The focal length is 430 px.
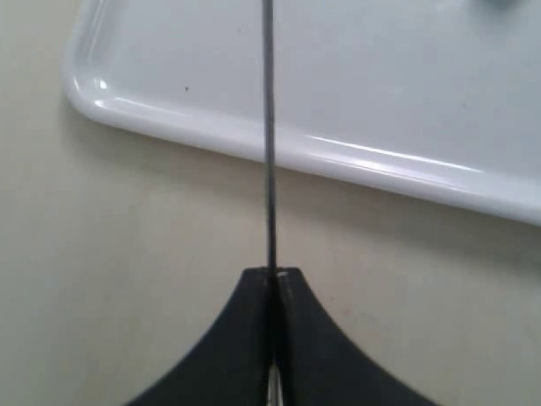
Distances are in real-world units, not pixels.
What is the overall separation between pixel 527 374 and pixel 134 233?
163 mm

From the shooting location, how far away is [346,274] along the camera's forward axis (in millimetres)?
175

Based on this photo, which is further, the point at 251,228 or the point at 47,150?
the point at 47,150

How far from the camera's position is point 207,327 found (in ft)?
0.593

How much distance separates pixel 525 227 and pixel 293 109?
10.3cm

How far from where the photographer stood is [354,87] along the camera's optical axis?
7.31 inches

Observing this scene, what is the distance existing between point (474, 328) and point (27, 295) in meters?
0.188

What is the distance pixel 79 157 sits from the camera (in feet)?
0.669

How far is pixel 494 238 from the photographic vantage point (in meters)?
0.168

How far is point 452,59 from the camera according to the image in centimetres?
18.1

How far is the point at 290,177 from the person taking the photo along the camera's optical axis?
0.607ft

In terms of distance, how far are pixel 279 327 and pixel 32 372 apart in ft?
0.476

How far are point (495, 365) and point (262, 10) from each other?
0.576ft

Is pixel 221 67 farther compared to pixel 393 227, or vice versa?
pixel 221 67

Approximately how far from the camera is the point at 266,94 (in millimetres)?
190

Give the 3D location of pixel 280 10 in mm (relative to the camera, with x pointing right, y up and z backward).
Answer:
(5, 89, -197)

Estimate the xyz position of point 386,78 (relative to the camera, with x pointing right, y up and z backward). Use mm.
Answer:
(50, 54, -184)

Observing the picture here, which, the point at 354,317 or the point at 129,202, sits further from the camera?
the point at 129,202

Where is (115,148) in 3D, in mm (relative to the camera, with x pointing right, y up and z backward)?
(-73, 26, -201)

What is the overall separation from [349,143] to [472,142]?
48 mm

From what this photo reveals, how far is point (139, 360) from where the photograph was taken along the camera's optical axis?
183 mm
